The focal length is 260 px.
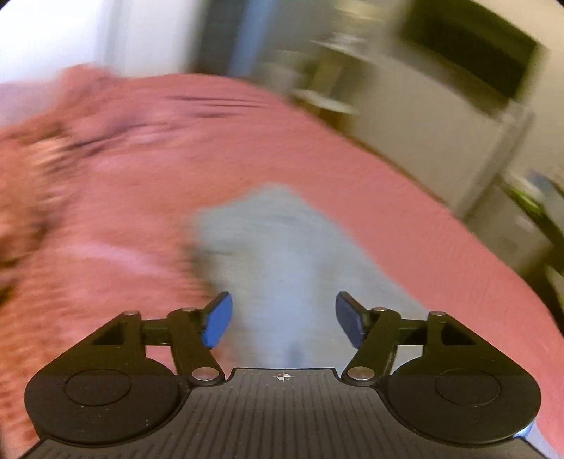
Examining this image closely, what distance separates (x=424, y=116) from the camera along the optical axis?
152.1 cm

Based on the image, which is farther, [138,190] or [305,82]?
[305,82]

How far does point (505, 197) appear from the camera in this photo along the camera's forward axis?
3.429 feet

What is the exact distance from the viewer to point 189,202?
0.34 metres

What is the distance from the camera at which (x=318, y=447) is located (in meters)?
0.04

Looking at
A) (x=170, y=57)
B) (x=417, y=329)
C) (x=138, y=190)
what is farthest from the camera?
(x=170, y=57)

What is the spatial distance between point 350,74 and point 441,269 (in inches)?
73.60

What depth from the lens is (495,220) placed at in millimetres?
1120

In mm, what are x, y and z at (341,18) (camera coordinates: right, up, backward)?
(436, 1635, -1478)

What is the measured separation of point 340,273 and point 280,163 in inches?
9.85

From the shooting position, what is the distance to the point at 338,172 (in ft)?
1.63

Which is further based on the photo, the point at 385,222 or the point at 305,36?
the point at 305,36

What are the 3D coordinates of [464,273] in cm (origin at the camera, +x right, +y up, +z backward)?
(33.7, -7.3, -40.4)

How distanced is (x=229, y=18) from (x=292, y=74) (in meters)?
1.20

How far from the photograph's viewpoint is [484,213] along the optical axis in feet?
3.92

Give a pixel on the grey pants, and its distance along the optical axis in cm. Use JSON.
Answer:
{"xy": [279, 254], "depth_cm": 26.5}

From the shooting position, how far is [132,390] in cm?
4.8

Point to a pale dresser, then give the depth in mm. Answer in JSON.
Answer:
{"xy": [458, 148], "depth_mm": 1442}

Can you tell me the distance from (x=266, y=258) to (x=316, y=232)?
0.08 m

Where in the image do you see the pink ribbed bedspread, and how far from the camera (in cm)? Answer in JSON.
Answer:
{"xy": [113, 219], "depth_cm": 27.6}
